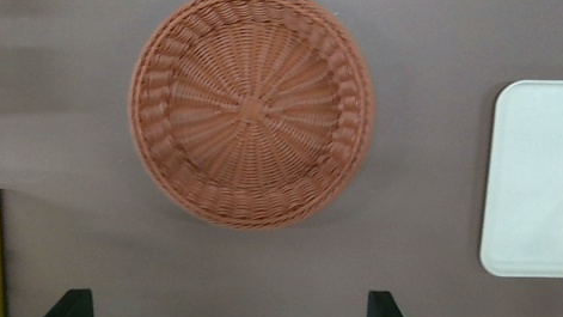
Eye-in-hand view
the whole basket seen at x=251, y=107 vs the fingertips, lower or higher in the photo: Higher.
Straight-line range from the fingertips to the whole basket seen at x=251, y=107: 44cm.
